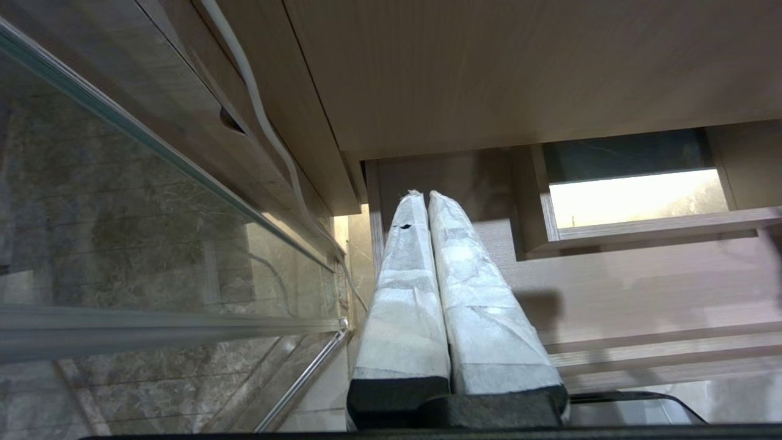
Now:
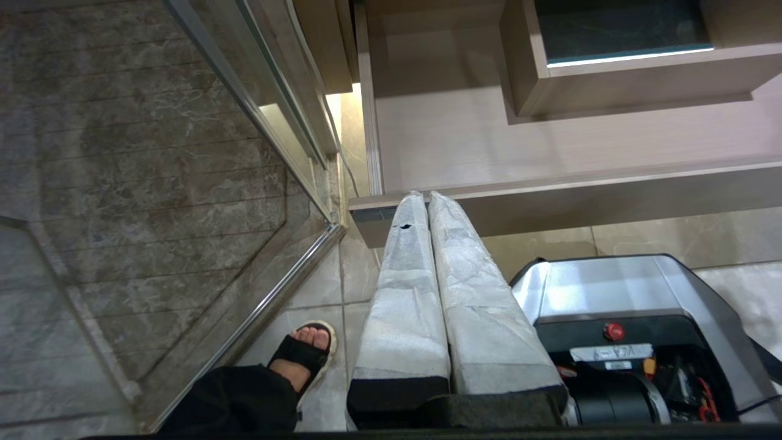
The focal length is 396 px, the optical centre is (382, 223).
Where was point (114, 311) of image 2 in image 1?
[126, 416]
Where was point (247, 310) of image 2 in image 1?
[258, 417]
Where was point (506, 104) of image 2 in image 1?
[515, 243]
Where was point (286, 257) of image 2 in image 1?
[294, 361]
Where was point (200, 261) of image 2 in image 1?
[210, 364]
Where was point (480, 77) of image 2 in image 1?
[490, 208]
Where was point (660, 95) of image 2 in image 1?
[666, 236]
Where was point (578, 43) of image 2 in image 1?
[589, 173]
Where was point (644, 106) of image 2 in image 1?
[650, 241]
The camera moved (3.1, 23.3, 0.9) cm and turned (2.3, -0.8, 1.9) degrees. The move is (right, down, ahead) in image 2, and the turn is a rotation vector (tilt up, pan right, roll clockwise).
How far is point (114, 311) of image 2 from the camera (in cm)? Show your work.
Same point in image 1: (126, 416)
Lens distortion: small
With the camera's turn undone = (126, 416) rotated by (-2.3, 0.8, -1.9) degrees = (135, 443)
Shift in y = 443 - 311 = 132 px
Pixels from centre = 443 - 223 = 220 px
Depth = (focal length · move down - pixels from centre · move ahead) / shift = (396 · 23.3 - 220 · 0.9) / 132 = (9226.8 - 198) / 132 = 9028.8 / 132 = 68.4 cm
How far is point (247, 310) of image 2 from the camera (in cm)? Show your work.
Same point in image 1: (258, 417)
Lens distortion: small
With the camera's turn undone = (258, 417) rotated by (-2.3, 0.8, -1.9) degrees = (268, 440)
Shift in y = 440 - 310 = 130 px
Pixels from centre = 440 - 223 = 217 px
Depth = (focal length · move down - pixels from centre · move ahead) / shift = (396 · 23.3 - 217 · 0.9) / 130 = (9226.8 - 195.3) / 130 = 9031.5 / 130 = 69.5 cm
